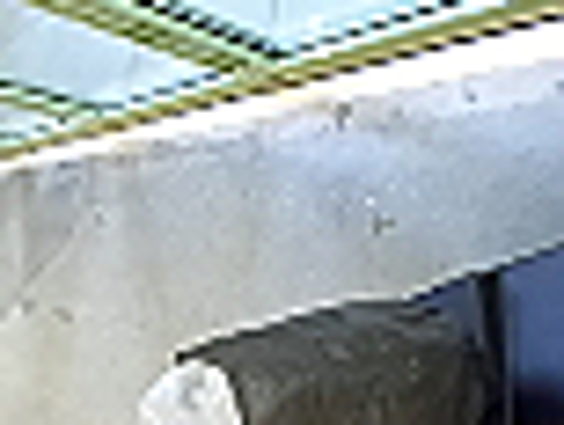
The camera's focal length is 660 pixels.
In this image, is the spot at pixel x=142, y=355 over 3.1 m away from the camera? (Y/N) N
What's the distance from my viewpoint to the spot at pixel x=150, y=150, in m? Use a full sentence. From where the picture was taken, the spot at pixel x=150, y=150 is about 2.20 m away.
Work out how far the spot at pixel x=282, y=69 is from the camera's viewpoint. I need it in m. Use a full sentence. From the viewpoint of this photo, the spot at pixel x=282, y=69 is 1.56 m away.
Would you say the spot at pixel x=62, y=186 lies more than 2 m from where the camera is? (Y/N) Y
Next, the distance between the spot at pixel x=150, y=150 and the spot at pixel x=428, y=392. I need it in m. Use a full sentence. As the crow flies, the spot at pixel x=150, y=150 to the spot at pixel x=428, y=392 is 1.74 m.
whats closer to the camera the spot at pixel x=238, y=98 or the spot at pixel x=120, y=3
Use a full sentence. When the spot at pixel x=238, y=98 and the spot at pixel x=120, y=3 are compared by distance to the camera, the closer is the spot at pixel x=120, y=3.
Range to the spot at pixel x=428, y=392, in m? Tell me briefly. The depth of the spot at pixel x=428, y=392 is 0.59 m.
